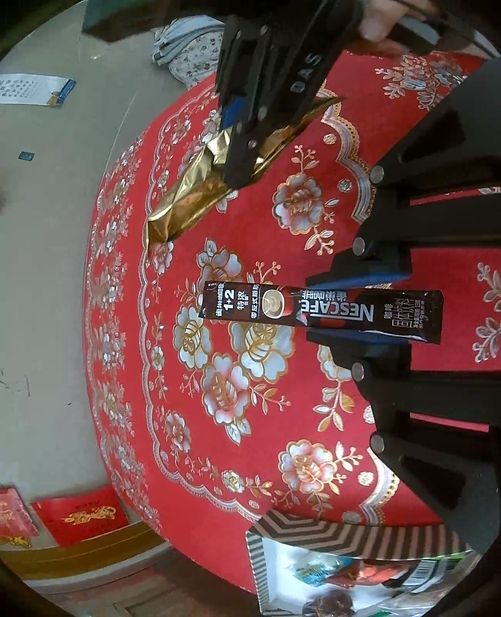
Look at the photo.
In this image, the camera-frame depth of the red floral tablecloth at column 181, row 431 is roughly 0.220 m.
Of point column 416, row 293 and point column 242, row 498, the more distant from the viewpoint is point column 242, row 498.
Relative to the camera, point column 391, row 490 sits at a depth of 0.105 m.
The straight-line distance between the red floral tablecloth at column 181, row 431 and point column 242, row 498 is 0.096 m.
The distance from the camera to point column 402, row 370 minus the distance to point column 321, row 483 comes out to -0.070 m.
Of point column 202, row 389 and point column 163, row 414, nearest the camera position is point column 202, row 389.
